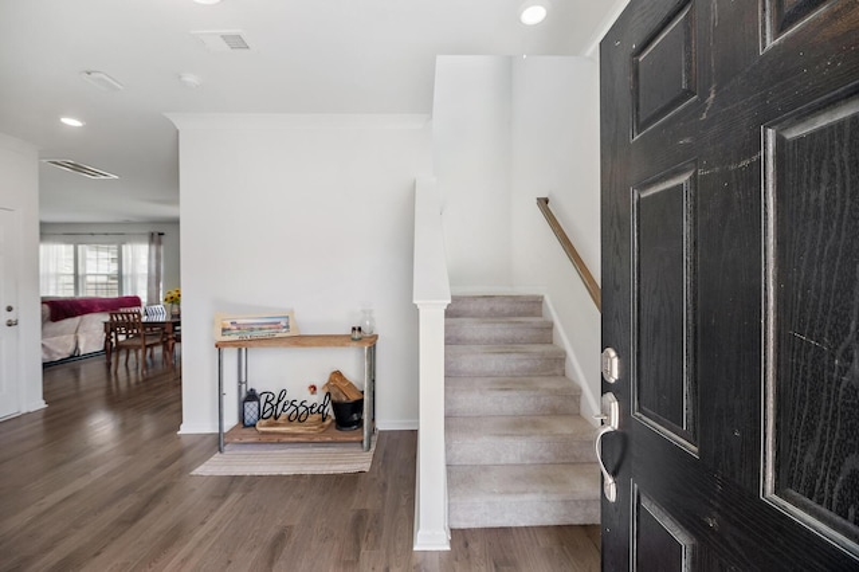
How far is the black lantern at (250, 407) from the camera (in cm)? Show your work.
Edge pixels: (250, 388), (250, 427)
Real span ≈ 29.0 cm
Apparent span = 427 - 388 = 39 px
Focal length ≈ 390 px
Depth = focal length × real span / apparent span = 390 × 29.0 / 39 = 290.0 cm
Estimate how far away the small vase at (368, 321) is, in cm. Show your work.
Edge pixels: (368, 308), (368, 335)
Real span ≈ 21.8 cm
Apparent span = 335 - 308 = 27 px
Depth = focal length × real span / apparent span = 390 × 21.8 / 27 = 314.9 cm
